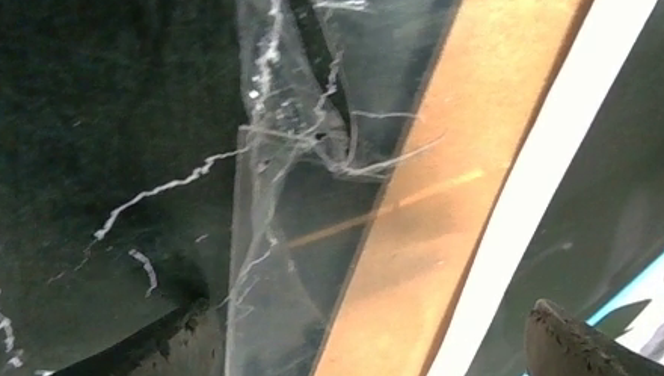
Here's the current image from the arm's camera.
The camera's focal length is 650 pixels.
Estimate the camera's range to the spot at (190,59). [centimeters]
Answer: I'd estimate 10.3 cm.
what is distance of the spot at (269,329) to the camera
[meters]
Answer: Roughly 0.162 m.
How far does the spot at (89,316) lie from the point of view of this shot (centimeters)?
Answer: 13.7 cm.
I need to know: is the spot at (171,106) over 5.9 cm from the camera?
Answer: yes
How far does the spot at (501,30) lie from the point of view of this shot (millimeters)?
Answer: Estimated at 119 mm.
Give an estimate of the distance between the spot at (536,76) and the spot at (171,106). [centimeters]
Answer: It's about 7.1 cm.
